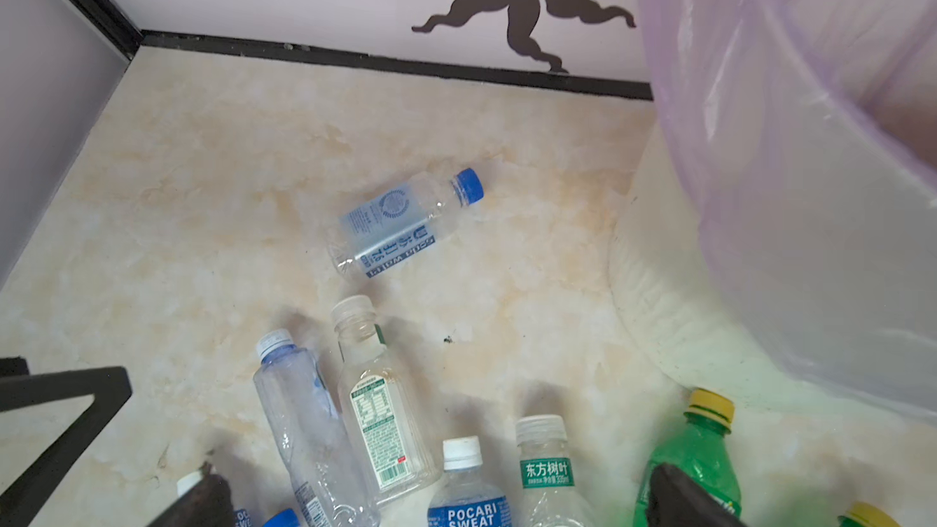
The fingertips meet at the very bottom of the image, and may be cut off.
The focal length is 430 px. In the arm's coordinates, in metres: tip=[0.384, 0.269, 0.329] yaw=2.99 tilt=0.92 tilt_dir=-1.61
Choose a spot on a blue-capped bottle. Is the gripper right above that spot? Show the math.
Blue-capped bottle: at (412, 216)
Spot straight below the gripper: (489, 472)
Gap right in the picture ≈ -0.057 m
Gap up in the picture ≈ 0.204 m
Picture right, in the arm's axes = (cos(yaw), sin(yaw)) = (cos(2.99), sin(2.99)) = (-0.989, 0.151)
Picture up, in the arm's axes = (-sin(yaw), cos(yaw)) = (-0.151, -0.989)
Move = gap right × picture right + gap up × picture up = -0.057 × (-0.989, 0.151) + 0.204 × (-0.151, -0.989) = (0.026, -0.210) m
New position = tip + move = (0.384, 0.269) + (0.026, -0.210) = (0.410, 0.059) m
Length of the move = √(0.026² + (-0.210)²) = 0.212 m
Lined up (within 0.02 m)? 0.212 ≥ 0.02, so no
